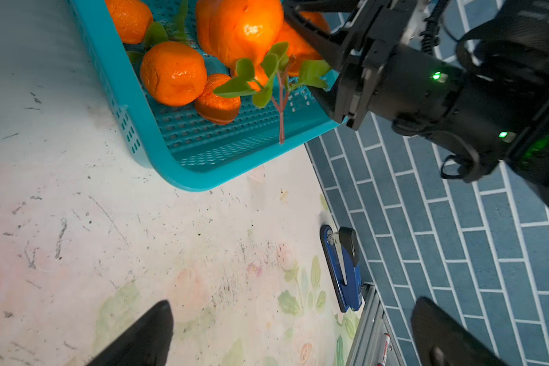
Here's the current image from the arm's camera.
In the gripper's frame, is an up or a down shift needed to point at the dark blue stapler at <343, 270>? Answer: down
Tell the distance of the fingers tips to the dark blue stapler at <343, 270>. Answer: 421 mm
